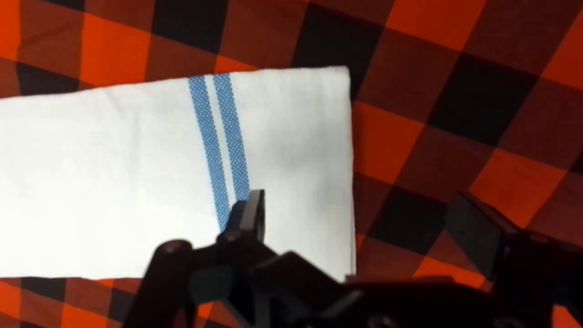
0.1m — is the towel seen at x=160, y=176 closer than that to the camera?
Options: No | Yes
No
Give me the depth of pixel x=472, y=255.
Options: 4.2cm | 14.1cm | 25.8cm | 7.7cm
14.1cm
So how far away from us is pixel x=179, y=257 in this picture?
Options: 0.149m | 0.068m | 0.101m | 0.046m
0.101m
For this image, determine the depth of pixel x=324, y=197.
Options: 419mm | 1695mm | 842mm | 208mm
208mm
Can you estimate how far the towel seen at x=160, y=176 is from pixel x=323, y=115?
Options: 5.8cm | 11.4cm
11.4cm
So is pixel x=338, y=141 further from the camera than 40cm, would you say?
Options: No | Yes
No
